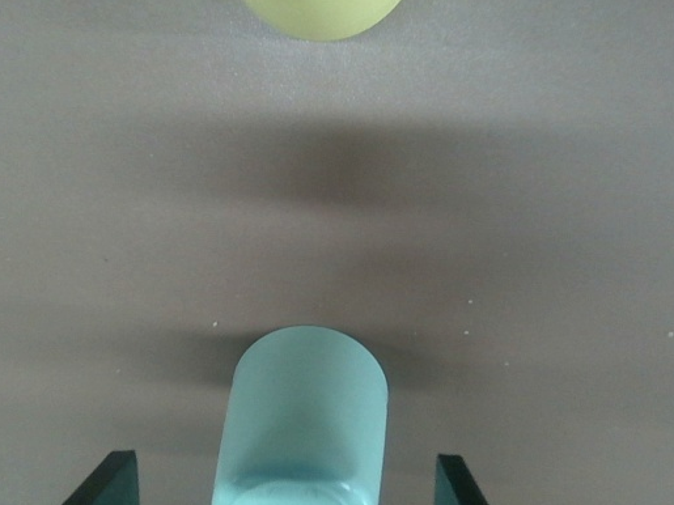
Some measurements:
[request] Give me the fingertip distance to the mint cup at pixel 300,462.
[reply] 3 millimeters, roughly.
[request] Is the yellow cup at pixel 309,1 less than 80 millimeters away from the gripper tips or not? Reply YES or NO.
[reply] NO.
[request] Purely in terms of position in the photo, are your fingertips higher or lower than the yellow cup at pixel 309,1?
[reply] In the photo, the fingertips appear lower than the yellow cup at pixel 309,1.
